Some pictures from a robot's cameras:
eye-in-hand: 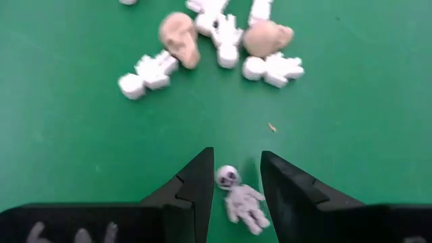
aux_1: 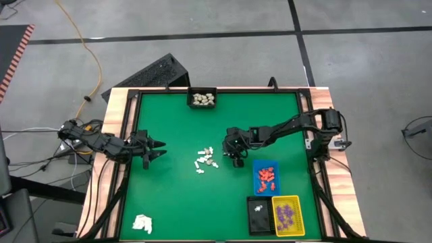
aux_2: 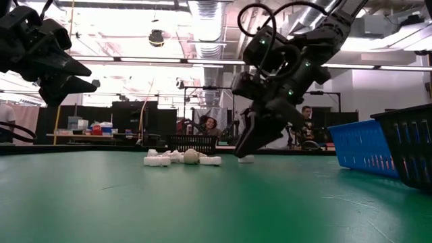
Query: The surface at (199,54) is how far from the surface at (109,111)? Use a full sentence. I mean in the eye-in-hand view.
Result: The Euclidean distance from the surface at (109,111) to the surface at (199,54) measures 2.5 in.
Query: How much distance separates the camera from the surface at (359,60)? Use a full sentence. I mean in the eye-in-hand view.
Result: The surface at (359,60) lies at roughly 5.6 in from the camera.
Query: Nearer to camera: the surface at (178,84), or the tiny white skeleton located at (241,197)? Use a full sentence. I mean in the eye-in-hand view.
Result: Of the tiny white skeleton located at (241,197) and the surface at (178,84), the one nearer the lens is the tiny white skeleton located at (241,197).
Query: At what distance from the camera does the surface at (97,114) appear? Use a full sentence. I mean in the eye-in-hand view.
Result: The depth of the surface at (97,114) is 4.6 in.
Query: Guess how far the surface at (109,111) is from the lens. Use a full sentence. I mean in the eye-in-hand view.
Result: The surface at (109,111) lies at roughly 4.7 in from the camera.
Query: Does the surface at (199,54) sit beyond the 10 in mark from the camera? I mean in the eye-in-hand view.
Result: Nope.
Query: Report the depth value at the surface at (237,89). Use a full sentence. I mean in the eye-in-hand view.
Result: The camera's distance to the surface at (237,89) comes out to 5.1 in.
